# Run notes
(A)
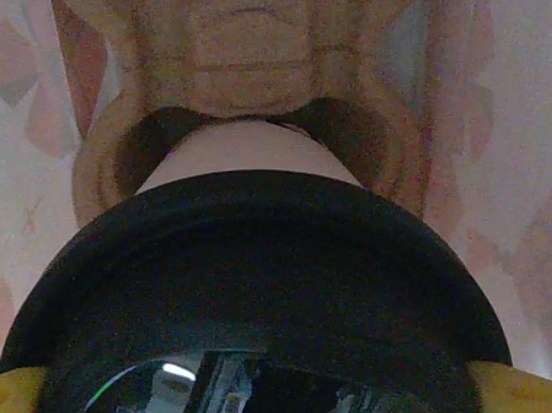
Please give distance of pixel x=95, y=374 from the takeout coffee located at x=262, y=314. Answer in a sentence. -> The direct distance between pixel x=95, y=374 and the takeout coffee located at x=262, y=314 works out to 2.2cm.
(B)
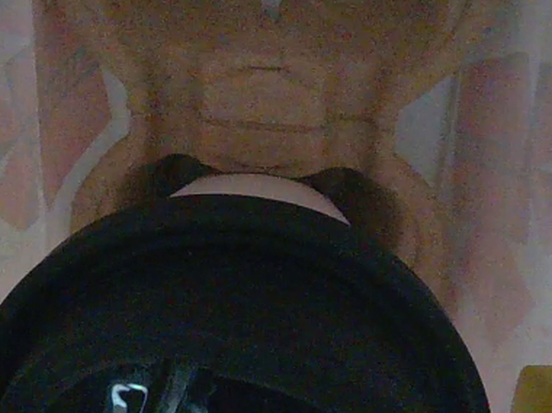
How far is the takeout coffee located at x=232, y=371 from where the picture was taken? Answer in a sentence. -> The depth at the takeout coffee located at x=232, y=371 is 7.6cm.
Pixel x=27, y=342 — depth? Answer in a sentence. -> Measured from the camera, pixel x=27, y=342 is 9.1cm away.
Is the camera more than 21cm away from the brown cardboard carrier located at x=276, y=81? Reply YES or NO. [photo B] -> NO.
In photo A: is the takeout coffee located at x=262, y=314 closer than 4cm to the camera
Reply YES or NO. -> NO.
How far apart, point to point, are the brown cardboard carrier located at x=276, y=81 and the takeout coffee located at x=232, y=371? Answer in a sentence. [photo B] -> The actual distance between the brown cardboard carrier located at x=276, y=81 and the takeout coffee located at x=232, y=371 is close to 8.5cm.
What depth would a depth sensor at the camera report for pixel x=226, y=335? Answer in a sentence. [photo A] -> The picture puts pixel x=226, y=335 at a depth of 6.6cm.
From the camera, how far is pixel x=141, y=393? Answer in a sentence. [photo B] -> The depth at pixel x=141, y=393 is 8.2cm.
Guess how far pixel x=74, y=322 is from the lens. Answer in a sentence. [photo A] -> Measured from the camera, pixel x=74, y=322 is 8.1cm away.
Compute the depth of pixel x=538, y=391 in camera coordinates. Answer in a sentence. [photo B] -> The depth of pixel x=538, y=391 is 9.0cm.
